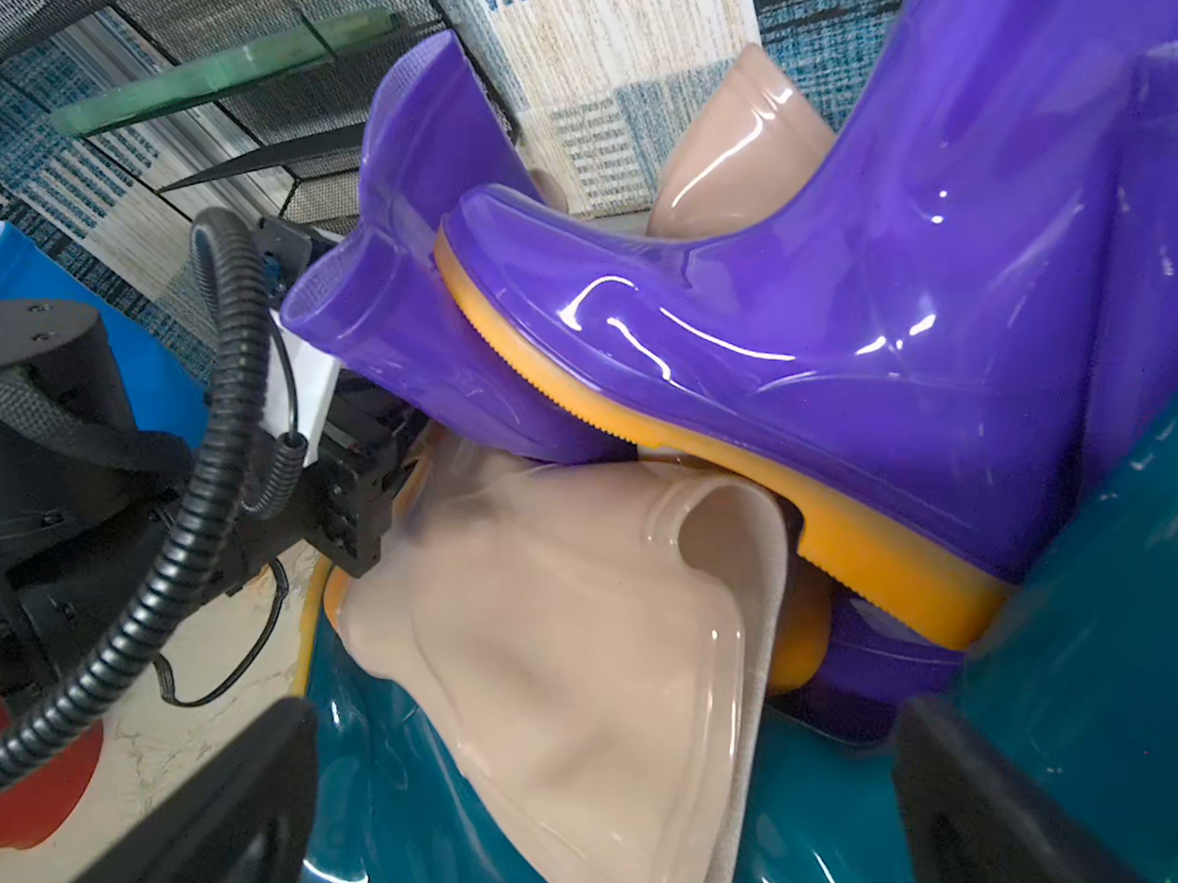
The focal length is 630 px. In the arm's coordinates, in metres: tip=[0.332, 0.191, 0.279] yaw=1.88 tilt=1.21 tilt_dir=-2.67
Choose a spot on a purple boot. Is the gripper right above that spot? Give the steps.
Purple boot: pixel (852, 350)
Going straight down, the gripper lands at: (810, 876)
Error right in the picture ≈ 0.054 m
Error up in the picture ≈ 0.109 m
Picture right, in the arm's axes = (cos(yaw), sin(yaw)) = (cos(1.88), sin(1.88)) = (-0.304, 0.953)
Picture up, in the arm's axes = (-sin(yaw), cos(yaw)) = (-0.953, -0.304)
Move = error right × picture right + error up × picture up = 0.054 × (-0.304, 0.953) + 0.109 × (-0.953, -0.304) = (-0.120, 0.018) m
Goal = tip + move = (0.332, 0.191) + (-0.120, 0.018) = (0.212, 0.209) m
Distance to move = √((-0.120)² + 0.018²) = 0.121 m
Lined up (within 0.02 m)? 0.121 ≥ 0.02, so no
